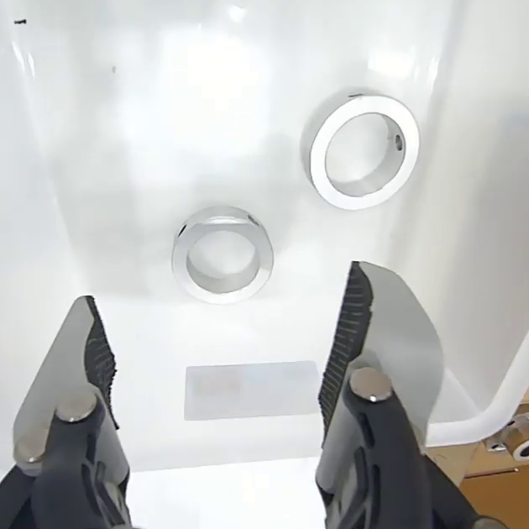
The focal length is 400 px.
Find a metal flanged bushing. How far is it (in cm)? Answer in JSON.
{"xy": [211, 284], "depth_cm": 21.5}
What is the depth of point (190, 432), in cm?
16.4
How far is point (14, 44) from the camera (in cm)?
15.1
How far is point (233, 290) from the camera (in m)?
0.214
